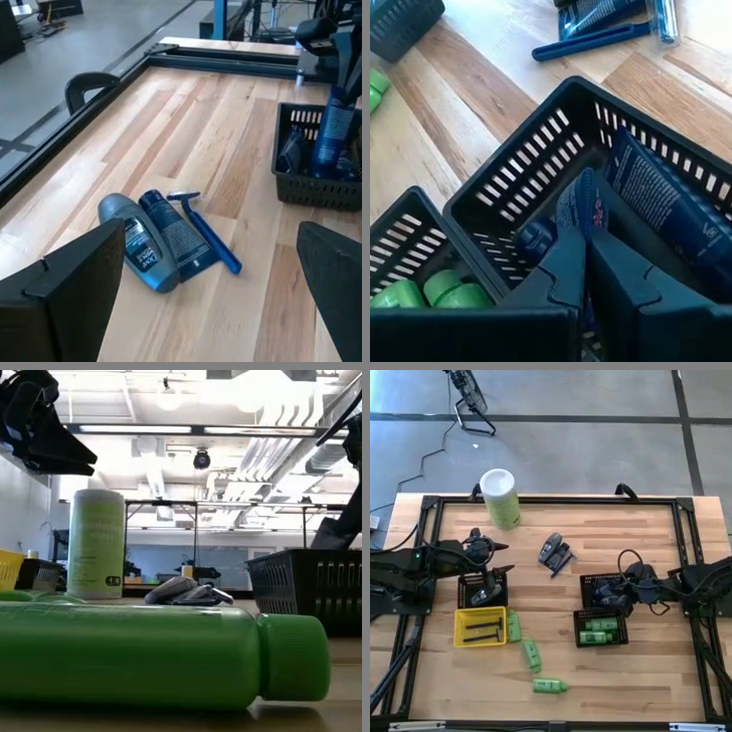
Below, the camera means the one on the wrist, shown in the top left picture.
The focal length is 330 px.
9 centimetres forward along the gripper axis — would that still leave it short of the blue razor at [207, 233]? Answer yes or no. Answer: Yes.
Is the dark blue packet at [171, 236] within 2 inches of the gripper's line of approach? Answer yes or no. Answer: No.
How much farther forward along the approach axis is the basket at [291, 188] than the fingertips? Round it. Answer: Estimated 23 centimetres.
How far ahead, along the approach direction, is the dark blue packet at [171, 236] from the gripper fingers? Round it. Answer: I'd say 19 centimetres.
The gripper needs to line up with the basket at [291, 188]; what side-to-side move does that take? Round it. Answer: It comes to 10 centimetres to the right.
